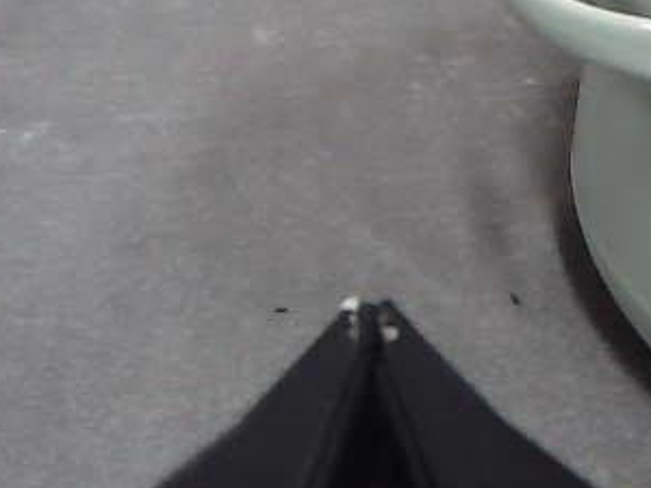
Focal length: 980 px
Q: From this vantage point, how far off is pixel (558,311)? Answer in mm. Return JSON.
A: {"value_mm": 304}
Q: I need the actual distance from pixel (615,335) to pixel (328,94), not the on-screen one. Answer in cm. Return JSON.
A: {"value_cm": 17.1}
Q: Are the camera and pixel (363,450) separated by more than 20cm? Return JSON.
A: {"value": false}
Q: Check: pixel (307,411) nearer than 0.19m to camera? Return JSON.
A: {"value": true}
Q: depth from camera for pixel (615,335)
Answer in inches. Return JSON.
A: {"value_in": 11.6}
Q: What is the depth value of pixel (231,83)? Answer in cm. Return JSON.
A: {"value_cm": 42.4}
